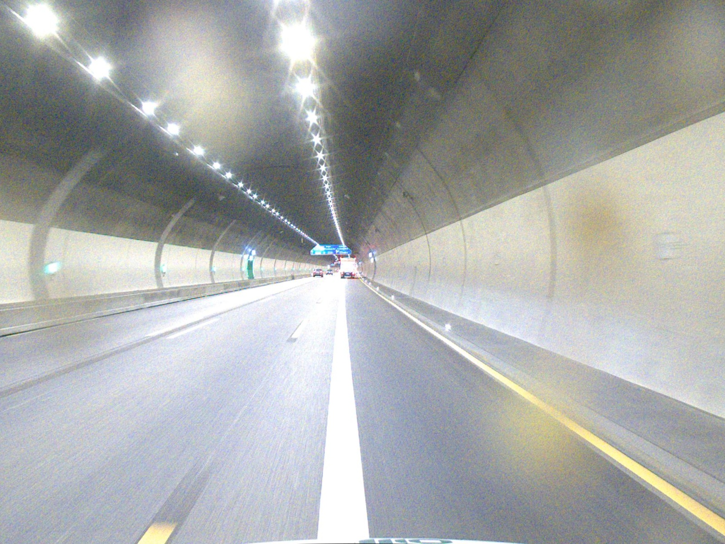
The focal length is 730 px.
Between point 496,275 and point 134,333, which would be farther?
point 496,275

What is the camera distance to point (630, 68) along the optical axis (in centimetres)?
913

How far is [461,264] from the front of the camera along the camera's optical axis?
82.3 feet

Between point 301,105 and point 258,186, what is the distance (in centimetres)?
2954

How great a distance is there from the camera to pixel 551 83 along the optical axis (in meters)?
11.6

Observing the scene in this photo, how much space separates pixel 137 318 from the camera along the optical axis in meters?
22.4

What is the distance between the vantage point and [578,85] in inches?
422

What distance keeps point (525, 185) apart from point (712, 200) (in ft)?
24.2

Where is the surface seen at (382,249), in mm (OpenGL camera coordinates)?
(1949, 2078, -71275)

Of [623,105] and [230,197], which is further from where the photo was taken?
[230,197]

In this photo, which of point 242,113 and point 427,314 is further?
point 242,113

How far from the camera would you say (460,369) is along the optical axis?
11.4 meters

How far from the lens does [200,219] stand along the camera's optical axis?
5702cm

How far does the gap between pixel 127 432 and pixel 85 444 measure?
0.51m

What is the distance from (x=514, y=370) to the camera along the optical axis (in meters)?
10.9

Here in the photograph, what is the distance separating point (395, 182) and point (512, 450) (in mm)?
27802

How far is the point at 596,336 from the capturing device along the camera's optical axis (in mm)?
11387

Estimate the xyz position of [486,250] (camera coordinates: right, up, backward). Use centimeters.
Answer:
(350, 59, -2060)

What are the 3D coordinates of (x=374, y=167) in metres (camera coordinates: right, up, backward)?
(0.59, 4.72, -34.64)

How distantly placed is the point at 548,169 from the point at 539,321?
9.57 ft

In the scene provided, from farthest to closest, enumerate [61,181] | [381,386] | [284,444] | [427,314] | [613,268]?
[61,181]
[427,314]
[613,268]
[381,386]
[284,444]

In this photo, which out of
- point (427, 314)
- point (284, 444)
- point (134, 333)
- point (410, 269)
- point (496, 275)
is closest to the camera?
point (284, 444)

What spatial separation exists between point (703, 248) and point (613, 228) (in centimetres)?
275
